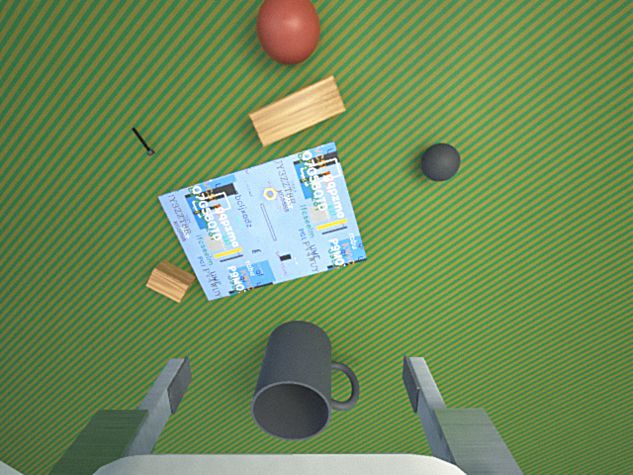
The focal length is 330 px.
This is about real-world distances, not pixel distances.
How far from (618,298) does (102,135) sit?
658 mm

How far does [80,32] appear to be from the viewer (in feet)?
1.099

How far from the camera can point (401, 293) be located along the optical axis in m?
0.432

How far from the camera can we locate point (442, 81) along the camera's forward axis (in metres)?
0.339

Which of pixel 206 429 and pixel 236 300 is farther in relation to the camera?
pixel 206 429

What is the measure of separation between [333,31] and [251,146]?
5.63 inches

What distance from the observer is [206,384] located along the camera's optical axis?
1.653 feet

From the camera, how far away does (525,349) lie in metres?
0.457

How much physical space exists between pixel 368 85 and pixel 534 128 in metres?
0.183

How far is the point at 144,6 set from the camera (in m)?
0.324

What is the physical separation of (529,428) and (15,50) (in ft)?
2.712

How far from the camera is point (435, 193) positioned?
38.1 centimetres

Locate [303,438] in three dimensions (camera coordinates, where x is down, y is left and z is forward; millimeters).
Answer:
(235, 16, 385)

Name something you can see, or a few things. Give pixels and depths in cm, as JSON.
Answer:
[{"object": "book", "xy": [263, 230], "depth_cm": 39.5}, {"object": "block", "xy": [298, 111], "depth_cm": 31.2}, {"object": "ball", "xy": [440, 162], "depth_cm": 33.1}, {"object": "nut", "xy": [270, 197], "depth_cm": 37.4}, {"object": "bolt", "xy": [143, 142], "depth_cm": 36.9}, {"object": "mug", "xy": [304, 365], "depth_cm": 37.8}]

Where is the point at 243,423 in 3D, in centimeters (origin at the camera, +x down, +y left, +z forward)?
(29.8, 11.7, 53.1)

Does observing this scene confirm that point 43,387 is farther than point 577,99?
Yes

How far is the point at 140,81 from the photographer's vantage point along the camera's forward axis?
35.0 cm

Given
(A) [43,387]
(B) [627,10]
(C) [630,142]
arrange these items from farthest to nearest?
(A) [43,387], (C) [630,142], (B) [627,10]
